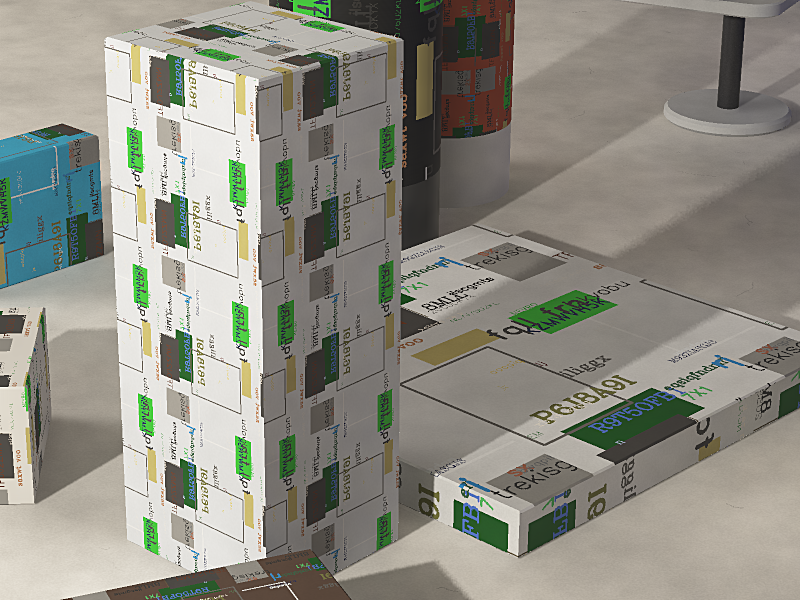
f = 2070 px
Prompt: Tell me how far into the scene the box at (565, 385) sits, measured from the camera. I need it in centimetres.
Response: The range from the camera to the box at (565, 385) is 87.3 centimetres.

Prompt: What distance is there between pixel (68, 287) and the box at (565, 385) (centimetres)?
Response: distance from pixel (68, 287) to the box at (565, 385) is roughly 28.0 centimetres

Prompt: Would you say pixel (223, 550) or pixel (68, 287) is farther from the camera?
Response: Of pixel (223, 550) and pixel (68, 287), the one sitting further away is pixel (68, 287).

